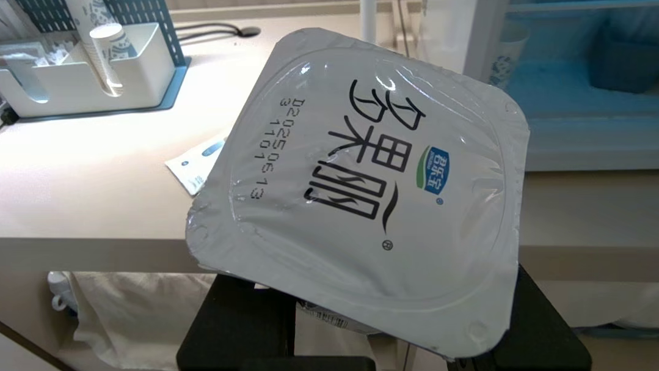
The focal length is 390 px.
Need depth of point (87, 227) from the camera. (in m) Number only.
0.551
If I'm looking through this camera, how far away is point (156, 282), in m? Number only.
0.862
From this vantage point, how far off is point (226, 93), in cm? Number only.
76.9
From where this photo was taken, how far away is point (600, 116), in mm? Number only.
562
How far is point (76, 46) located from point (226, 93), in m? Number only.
0.280
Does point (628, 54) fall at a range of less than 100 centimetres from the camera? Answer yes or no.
yes
